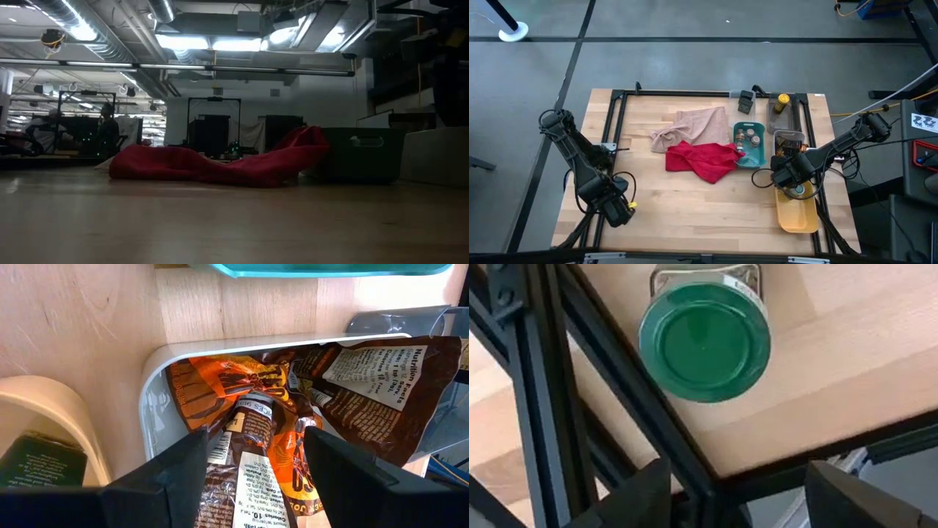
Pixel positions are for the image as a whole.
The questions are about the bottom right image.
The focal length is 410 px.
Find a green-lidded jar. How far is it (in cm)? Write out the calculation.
Pixel: (704, 335)
Edges: (641, 322), (766, 307)
Apparent span = √((766 − 641)² + (322 − 307)²) = 126 px
Physical span ≈ 4.1 cm
Depth = focal length × physical span ÷ apparent span = 410 × 4.1 ÷ 126 = 13.3 cm
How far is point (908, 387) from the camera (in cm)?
26.1
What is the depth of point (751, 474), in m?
0.31
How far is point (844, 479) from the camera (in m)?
0.09
